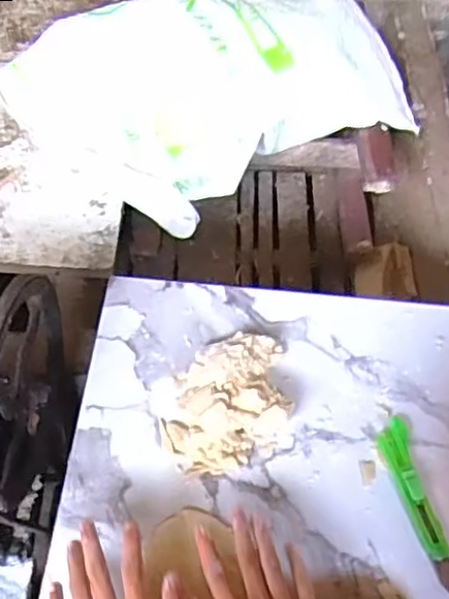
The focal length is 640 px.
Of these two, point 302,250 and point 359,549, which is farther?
point 302,250

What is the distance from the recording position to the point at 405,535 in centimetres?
61.2

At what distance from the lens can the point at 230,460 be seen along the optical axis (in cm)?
64.0

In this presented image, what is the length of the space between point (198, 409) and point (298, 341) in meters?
0.153

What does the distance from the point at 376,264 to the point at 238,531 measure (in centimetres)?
79.2

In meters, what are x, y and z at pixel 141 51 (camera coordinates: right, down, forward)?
(-0.140, -0.417, 1.109)

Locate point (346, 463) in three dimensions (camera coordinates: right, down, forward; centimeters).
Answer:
(12.6, 16.9, 65.8)

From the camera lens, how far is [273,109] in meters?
1.146

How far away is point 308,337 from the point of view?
2.437 feet

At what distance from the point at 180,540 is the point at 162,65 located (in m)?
0.807

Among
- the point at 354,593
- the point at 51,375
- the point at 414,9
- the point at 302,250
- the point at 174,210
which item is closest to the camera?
the point at 354,593

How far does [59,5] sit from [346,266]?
848 millimetres

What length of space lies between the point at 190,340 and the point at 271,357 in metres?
0.095

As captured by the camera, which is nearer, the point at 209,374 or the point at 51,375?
the point at 209,374

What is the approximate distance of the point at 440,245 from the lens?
1146 millimetres

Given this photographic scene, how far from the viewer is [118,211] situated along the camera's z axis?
43.48 inches

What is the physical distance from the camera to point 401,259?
4.209 feet

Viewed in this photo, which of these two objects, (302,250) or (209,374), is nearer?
(209,374)

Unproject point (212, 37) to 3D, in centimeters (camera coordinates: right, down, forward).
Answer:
(-2.1, -42.8, 108.7)

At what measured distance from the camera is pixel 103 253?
107.2cm

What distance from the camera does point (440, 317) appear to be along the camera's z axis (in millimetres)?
769

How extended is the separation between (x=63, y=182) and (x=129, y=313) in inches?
19.25

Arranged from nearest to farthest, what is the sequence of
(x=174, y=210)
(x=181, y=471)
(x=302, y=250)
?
(x=181, y=471) → (x=174, y=210) → (x=302, y=250)
